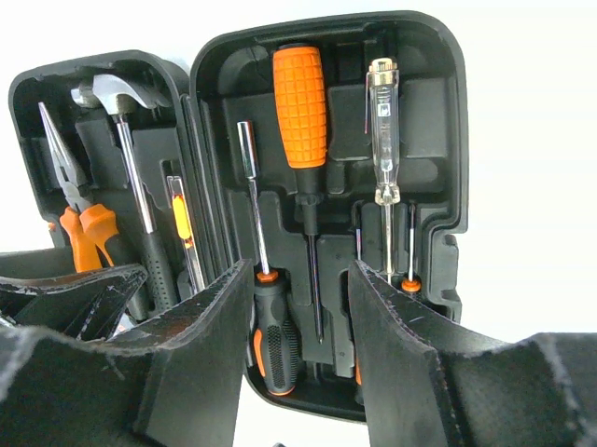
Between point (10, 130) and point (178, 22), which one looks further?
point (10, 130)

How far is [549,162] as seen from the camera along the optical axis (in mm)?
186

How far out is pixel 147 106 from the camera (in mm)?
212

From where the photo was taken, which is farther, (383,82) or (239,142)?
(239,142)

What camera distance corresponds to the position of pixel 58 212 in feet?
0.925

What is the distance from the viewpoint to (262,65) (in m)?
0.216

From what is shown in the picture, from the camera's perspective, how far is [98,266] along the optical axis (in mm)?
277

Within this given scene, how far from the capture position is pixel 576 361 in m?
0.032

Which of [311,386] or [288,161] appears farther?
[311,386]

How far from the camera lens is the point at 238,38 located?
190 millimetres

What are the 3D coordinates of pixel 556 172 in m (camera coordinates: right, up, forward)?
(0.131, 0.028, 0.187)

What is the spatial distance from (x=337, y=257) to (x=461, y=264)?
74mm

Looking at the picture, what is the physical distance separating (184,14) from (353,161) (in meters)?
0.141

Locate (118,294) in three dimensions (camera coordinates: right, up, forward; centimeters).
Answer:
(-12.5, -4.7, 24.6)

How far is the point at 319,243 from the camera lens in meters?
0.224

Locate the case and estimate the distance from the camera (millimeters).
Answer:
[438,141], 183 millimeters

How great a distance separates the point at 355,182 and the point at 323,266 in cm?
5.5

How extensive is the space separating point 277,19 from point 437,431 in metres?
0.217
